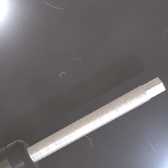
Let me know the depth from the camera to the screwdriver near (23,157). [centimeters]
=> 17.0 cm
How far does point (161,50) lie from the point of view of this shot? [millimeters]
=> 191 mm
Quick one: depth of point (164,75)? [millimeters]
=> 196 mm
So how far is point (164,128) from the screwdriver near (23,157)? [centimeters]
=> 9.1 cm
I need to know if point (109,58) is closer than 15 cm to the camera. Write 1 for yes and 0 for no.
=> 0
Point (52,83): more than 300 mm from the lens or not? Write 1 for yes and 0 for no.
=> 0
